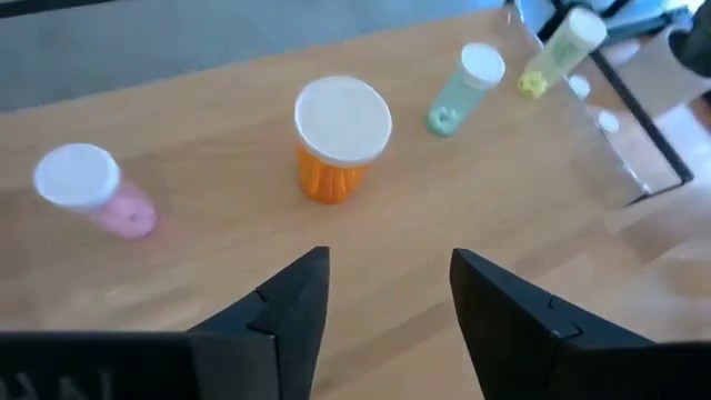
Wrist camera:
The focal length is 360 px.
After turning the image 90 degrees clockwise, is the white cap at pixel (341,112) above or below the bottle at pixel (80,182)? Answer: below
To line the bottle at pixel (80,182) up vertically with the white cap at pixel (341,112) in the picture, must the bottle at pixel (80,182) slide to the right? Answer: yes
